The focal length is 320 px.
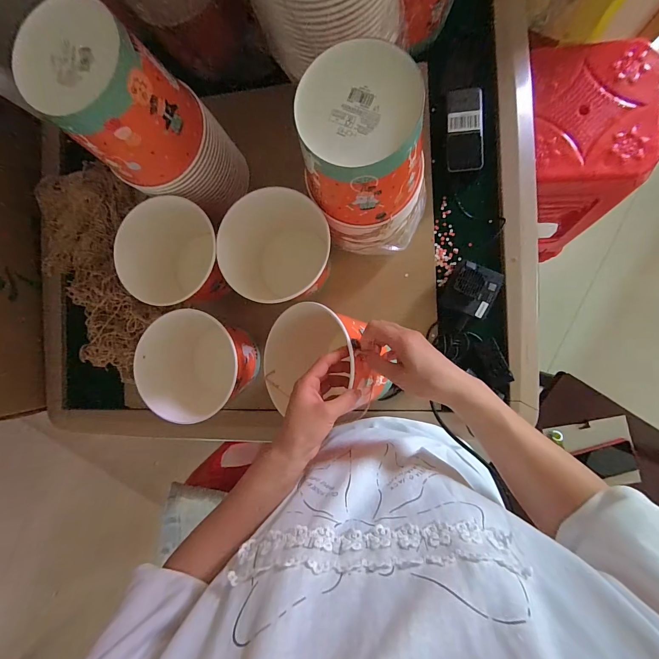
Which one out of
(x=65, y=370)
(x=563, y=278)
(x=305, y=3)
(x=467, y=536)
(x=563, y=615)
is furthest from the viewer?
(x=563, y=278)

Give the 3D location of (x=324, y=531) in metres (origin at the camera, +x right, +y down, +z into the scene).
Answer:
(-0.004, 0.166, 0.266)

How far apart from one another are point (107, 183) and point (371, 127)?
53.4cm

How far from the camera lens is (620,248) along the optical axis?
120.4 centimetres

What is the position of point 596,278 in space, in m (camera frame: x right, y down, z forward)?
(1.018, -0.194, 1.231)

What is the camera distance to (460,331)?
52.7 cm

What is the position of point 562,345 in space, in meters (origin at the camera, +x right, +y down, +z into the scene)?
(0.887, 0.062, 1.226)

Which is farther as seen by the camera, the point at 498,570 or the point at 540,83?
the point at 540,83

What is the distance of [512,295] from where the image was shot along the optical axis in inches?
20.63

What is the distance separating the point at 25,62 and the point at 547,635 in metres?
0.66

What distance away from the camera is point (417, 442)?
420mm

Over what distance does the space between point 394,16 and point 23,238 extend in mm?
788

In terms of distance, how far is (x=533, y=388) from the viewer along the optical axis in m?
0.53

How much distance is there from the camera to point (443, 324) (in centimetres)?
53.0

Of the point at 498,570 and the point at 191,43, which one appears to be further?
the point at 191,43

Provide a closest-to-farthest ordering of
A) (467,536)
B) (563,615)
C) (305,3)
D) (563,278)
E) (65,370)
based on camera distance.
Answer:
(563,615)
(467,536)
(305,3)
(65,370)
(563,278)

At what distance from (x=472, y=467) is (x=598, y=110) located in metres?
0.79

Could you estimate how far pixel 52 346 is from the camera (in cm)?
65.7

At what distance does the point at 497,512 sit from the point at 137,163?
0.56 metres

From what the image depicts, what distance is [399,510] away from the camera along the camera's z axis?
11.14 inches

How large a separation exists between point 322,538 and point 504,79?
71.3 cm

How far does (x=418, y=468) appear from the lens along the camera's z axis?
0.35 metres

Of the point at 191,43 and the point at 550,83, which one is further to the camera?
the point at 550,83
